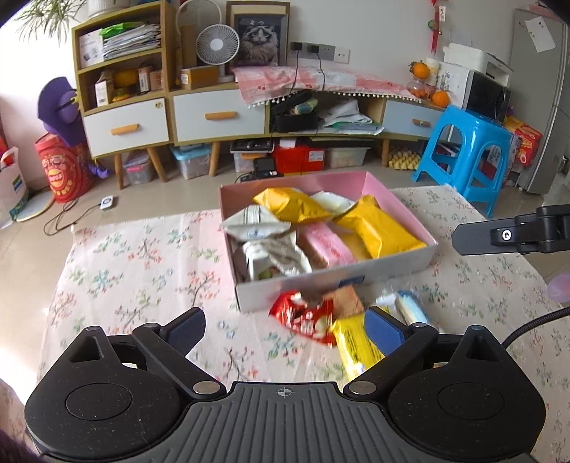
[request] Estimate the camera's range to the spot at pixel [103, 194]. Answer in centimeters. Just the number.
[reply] 101.6
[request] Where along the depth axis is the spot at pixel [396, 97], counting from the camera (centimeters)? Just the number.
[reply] 102.2
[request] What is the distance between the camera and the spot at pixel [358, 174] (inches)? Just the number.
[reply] 17.0
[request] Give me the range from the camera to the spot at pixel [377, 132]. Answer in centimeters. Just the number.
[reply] 109.6
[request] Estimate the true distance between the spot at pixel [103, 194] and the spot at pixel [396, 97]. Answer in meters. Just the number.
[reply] 1.436
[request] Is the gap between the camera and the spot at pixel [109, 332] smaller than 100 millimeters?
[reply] No
